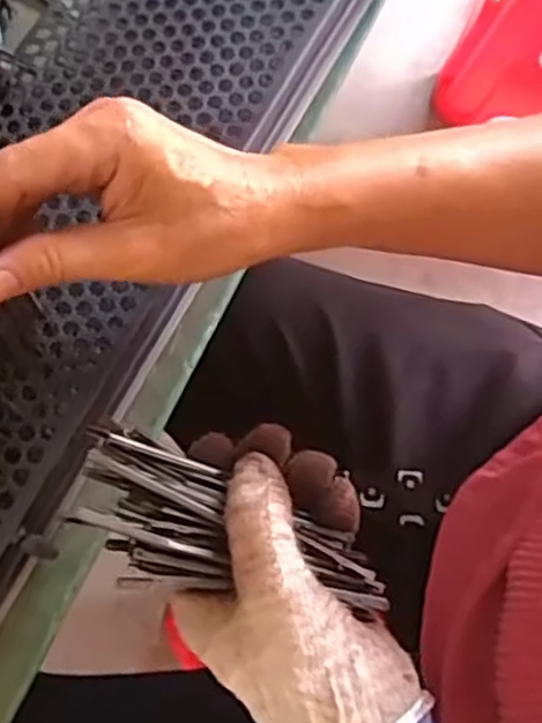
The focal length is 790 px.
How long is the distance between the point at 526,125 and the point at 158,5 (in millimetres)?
207

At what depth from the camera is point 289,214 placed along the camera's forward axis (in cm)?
29.8

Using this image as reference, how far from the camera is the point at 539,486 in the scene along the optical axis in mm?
412

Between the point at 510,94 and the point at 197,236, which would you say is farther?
the point at 510,94

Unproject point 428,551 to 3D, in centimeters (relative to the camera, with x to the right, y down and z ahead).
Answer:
(8.2, 10.3, 44.9)

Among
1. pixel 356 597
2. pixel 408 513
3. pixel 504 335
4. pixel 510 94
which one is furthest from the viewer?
pixel 510 94

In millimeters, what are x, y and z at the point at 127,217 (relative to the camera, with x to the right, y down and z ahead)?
(-52, -52, 278)

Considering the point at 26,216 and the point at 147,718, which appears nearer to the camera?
the point at 26,216

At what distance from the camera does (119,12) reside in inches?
16.24

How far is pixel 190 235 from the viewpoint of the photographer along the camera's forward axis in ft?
0.919

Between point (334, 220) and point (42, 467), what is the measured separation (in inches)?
6.58

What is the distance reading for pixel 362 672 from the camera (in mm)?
297

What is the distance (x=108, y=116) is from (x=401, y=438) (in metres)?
0.283

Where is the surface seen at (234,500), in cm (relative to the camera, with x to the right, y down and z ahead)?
(-1.6, 5.5, 31.5)

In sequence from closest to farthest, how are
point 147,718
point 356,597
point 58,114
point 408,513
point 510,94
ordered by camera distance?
point 356,597
point 58,114
point 408,513
point 147,718
point 510,94

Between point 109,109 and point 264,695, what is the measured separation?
0.719 ft

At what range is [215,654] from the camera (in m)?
0.312

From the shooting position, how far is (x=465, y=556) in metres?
0.420

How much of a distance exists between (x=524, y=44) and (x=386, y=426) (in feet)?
2.564

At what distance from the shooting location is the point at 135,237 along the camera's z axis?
0.275m

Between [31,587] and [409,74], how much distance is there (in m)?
1.046

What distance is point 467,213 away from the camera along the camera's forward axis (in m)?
0.328

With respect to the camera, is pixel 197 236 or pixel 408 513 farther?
pixel 408 513
